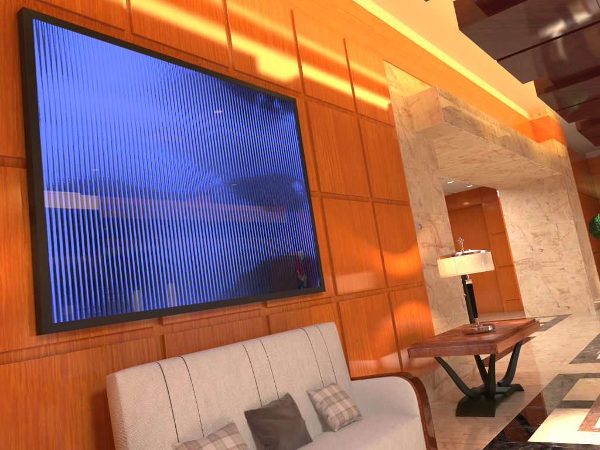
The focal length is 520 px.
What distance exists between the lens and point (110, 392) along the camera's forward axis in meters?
2.12

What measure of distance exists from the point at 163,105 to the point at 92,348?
1324mm

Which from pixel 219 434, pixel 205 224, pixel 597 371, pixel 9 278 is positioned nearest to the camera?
pixel 9 278

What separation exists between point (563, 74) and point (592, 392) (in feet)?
13.5

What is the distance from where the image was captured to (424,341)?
169 inches

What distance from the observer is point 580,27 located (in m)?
5.15

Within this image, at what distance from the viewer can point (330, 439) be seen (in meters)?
2.61

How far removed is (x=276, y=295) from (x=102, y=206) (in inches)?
49.4

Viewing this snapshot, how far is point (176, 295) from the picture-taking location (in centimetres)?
265

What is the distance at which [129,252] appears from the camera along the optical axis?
2492mm

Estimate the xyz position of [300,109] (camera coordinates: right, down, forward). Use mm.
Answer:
(7, -735, 4043)

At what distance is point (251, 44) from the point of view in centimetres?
372

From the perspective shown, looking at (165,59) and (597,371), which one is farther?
(597,371)

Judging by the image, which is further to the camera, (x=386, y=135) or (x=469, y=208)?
(x=469, y=208)

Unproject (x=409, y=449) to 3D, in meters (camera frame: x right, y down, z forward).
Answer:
(0.58, 1.30, 2.75)

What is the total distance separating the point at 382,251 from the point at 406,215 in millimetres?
707

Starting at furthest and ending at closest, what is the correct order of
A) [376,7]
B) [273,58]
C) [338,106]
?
[376,7], [338,106], [273,58]

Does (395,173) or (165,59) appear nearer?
(165,59)

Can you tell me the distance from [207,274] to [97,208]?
714mm

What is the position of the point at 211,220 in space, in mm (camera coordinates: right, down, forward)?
(-506, 93, 2962)

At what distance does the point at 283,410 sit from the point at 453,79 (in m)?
5.95

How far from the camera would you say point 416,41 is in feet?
21.5

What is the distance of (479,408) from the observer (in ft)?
13.4
